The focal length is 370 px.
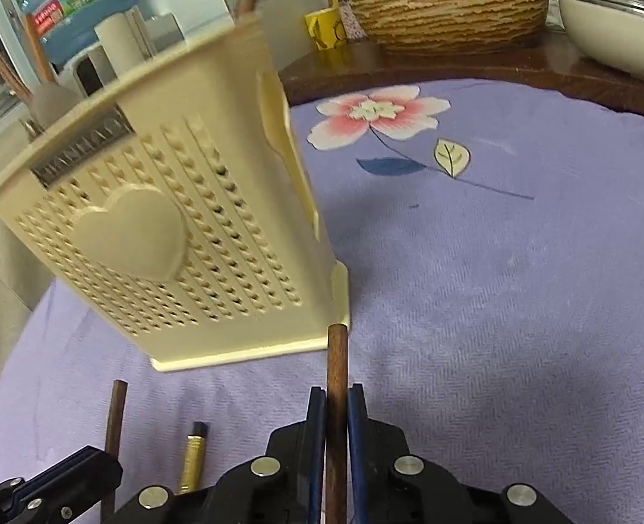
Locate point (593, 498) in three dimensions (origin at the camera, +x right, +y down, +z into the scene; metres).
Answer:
(0.106, 0.088, 0.089)

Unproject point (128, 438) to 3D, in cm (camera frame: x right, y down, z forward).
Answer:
(-12.2, 10.4, 18.3)

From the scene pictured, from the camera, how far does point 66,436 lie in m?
0.196

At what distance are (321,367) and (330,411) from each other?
0.062 metres

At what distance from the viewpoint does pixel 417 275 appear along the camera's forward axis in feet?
0.671

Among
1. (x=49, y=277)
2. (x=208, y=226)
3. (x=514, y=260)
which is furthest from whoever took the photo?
(x=49, y=277)

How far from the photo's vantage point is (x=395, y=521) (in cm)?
6.0

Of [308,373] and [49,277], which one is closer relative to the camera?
[308,373]

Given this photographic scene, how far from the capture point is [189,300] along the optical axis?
0.166 meters

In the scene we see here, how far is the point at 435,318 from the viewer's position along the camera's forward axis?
0.588ft

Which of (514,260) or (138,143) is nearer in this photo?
(138,143)

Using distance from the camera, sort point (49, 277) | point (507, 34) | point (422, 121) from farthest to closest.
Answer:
point (49, 277)
point (507, 34)
point (422, 121)

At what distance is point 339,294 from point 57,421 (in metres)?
0.241

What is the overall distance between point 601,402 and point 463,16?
553 millimetres

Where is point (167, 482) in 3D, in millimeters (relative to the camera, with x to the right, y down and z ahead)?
(-84, 114, 155)

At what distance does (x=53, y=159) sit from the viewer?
10.5cm

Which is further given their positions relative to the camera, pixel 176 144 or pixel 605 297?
pixel 605 297

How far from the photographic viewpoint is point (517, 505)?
0.056m

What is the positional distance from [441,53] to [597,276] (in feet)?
1.688

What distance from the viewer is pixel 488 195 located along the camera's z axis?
0.766 ft

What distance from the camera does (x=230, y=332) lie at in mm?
185

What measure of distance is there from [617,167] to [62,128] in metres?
0.339

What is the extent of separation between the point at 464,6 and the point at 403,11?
0.324 feet
